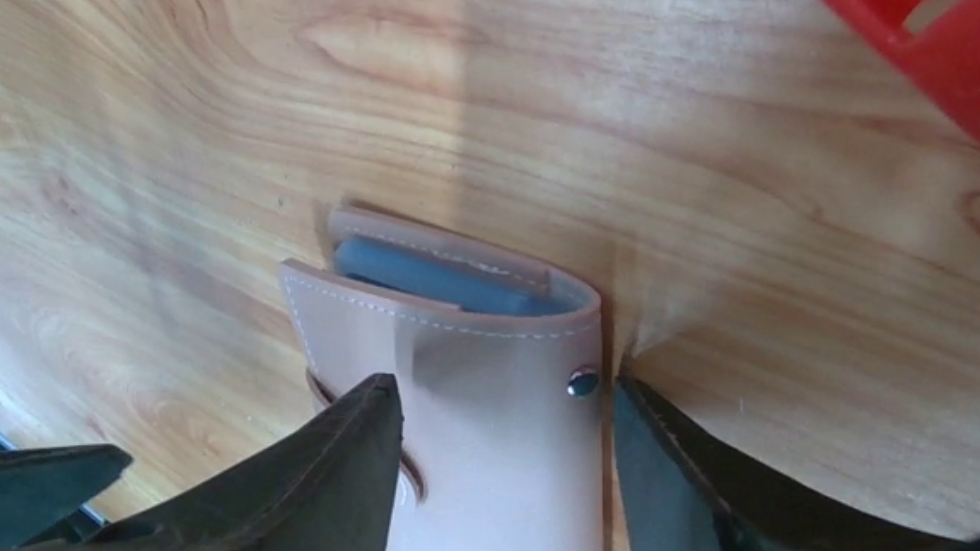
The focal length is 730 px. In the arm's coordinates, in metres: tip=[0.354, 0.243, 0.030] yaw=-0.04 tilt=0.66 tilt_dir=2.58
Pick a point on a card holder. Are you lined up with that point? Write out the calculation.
Card holder: at (460, 318)
Where the gripper would land, going straight down: (485, 389)
Gap right in the image ~ -0.006 m
Gap up in the image ~ 0.016 m
Image right, in the arm's axes = (cos(yaw), sin(yaw)) = (cos(-0.04), sin(-0.04)) = (0.999, -0.040)
Image up, in the arm's axes = (-sin(yaw), cos(yaw)) = (0.040, 0.999)
Move = gap right * image right + gap up * image up = -0.006 * (0.999, -0.040) + 0.016 * (0.040, 0.999) = (-0.005, 0.016) m
New position = tip + move = (0.354, 0.243) + (-0.005, 0.016) = (0.349, 0.259) m
Length of the move = sqrt((-0.005)**2 + 0.016**2) = 0.017 m
Lined up (within 0.02 m)? 0.017 < 0.02, so yes
